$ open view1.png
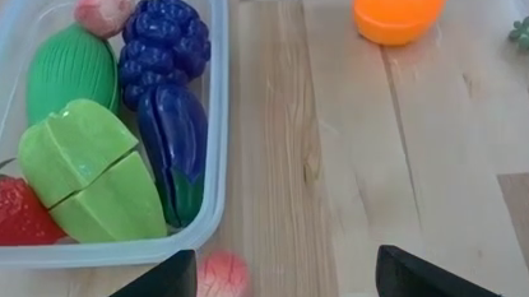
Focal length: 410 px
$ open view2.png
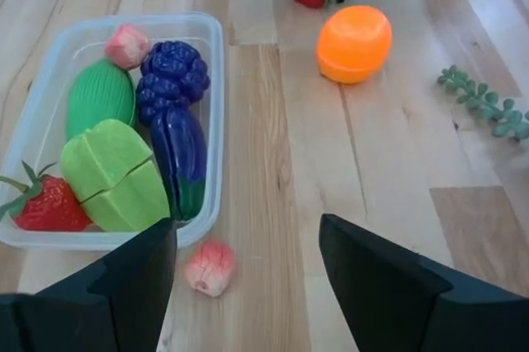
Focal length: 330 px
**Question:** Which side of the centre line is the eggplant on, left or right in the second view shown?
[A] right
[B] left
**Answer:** [B] left

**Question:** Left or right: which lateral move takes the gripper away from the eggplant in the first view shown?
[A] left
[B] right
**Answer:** [B] right

